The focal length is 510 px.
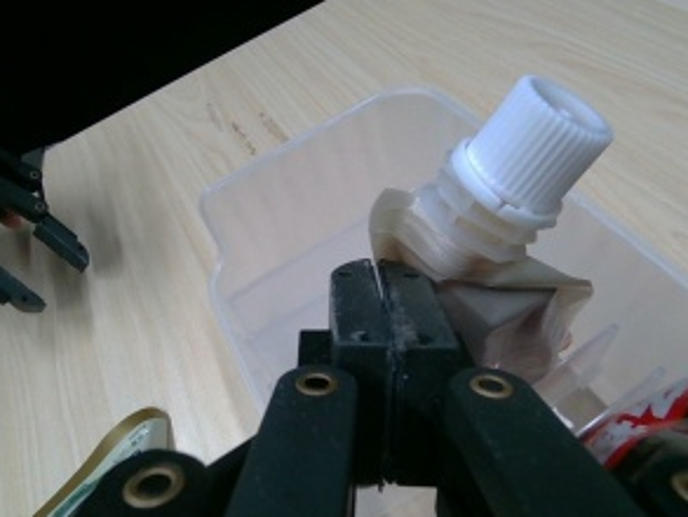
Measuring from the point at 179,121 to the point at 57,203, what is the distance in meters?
0.12

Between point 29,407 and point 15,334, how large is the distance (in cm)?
6.4

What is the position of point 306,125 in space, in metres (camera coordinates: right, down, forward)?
(-0.030, -0.103, 0.397)

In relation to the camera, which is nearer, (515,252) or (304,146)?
(515,252)

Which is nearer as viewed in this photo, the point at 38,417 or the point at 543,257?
the point at 543,257

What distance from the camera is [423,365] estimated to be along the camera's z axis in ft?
0.25

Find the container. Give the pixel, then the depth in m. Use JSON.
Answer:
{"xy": [297, 158], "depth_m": 0.248}

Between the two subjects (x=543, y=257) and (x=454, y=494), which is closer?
(x=454, y=494)

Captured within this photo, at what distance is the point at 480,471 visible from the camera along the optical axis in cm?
6.1

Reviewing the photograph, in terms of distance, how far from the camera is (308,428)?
2.43 inches

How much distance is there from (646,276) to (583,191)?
147 millimetres

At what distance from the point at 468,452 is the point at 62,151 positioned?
497mm

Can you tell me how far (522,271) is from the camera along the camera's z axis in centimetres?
10.9

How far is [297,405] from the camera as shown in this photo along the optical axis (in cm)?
6.6

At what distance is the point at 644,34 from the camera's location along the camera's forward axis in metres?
0.38

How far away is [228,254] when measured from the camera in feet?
0.85

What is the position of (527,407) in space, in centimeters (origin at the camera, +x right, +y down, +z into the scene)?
(2.3, 1.9, 6.6)

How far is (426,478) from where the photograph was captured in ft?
0.26
